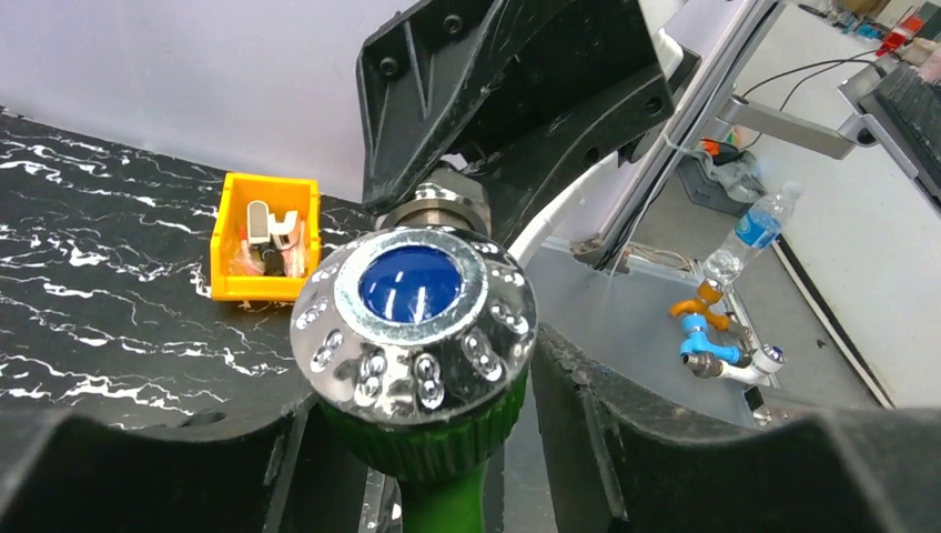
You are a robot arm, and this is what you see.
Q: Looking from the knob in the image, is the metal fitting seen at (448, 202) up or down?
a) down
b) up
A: b
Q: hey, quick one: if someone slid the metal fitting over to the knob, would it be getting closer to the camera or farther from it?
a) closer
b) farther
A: a
